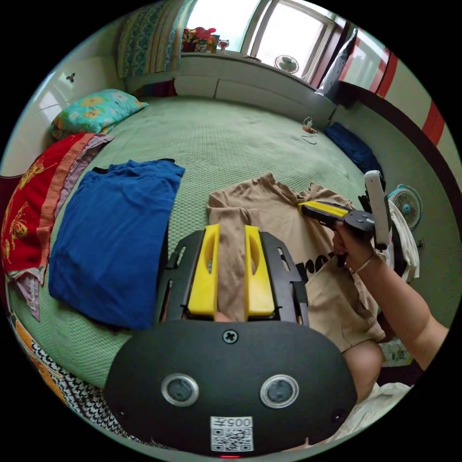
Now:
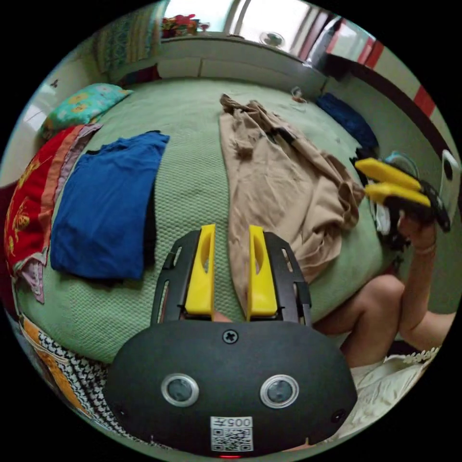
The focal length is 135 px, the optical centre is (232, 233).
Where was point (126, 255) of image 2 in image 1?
[136, 308]
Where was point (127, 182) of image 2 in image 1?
[137, 223]
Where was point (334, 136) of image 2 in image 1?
[343, 171]
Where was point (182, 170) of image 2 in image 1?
[198, 214]
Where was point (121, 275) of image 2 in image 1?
[131, 326]
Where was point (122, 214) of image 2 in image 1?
[131, 262]
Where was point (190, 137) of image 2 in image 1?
[206, 172]
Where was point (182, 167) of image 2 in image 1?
[197, 210]
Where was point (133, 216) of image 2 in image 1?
[143, 267]
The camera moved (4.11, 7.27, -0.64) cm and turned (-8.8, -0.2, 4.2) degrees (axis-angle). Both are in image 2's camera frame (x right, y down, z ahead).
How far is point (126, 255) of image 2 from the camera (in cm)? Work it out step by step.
In image 1: (136, 308)
Lens distortion: too large to triangulate
Estimated depth ~ 20.4 cm
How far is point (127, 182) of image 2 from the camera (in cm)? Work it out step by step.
In image 1: (137, 223)
Lens distortion: too large to triangulate
Estimated depth ~ 23.7 cm
